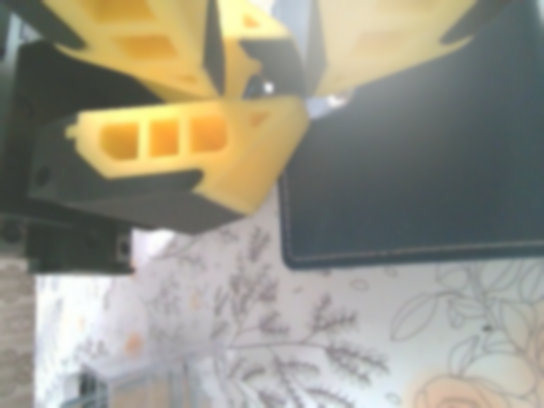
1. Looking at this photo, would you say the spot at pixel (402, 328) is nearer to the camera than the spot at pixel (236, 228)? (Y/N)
Y.
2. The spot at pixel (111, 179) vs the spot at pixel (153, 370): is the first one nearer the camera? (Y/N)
Y.
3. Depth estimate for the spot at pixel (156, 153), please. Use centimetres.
9.0
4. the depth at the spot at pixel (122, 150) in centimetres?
9.4
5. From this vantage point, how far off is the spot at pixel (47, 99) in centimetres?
10.5
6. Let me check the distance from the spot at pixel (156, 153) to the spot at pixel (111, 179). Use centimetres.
1.3
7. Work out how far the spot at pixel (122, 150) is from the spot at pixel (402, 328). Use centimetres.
10.2
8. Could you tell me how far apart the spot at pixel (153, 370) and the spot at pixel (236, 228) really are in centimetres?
7.9
